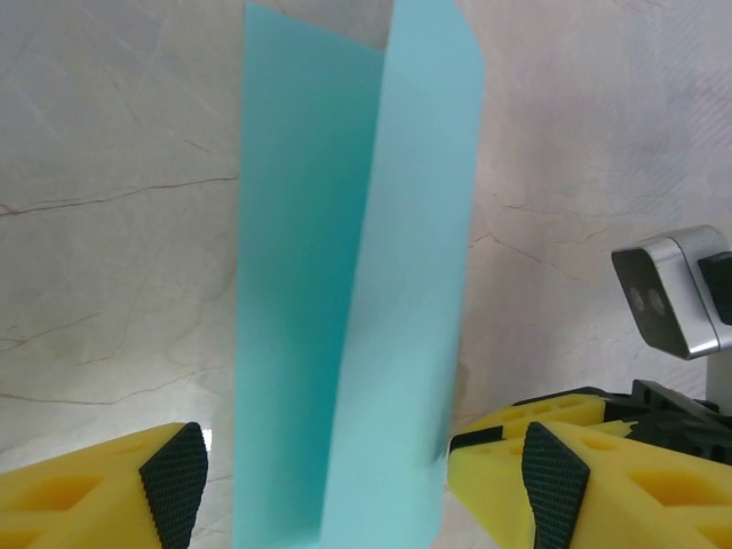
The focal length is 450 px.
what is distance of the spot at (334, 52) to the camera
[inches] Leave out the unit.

5.6

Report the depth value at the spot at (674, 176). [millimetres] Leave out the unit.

328

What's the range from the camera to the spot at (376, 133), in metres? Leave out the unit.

0.155

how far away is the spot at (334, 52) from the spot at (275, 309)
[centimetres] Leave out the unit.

8.4

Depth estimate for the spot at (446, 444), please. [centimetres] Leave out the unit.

18.8

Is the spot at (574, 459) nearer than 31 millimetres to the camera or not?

No

